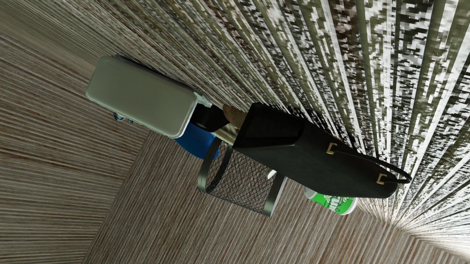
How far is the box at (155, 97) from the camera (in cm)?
64.4
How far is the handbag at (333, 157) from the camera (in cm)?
42.1
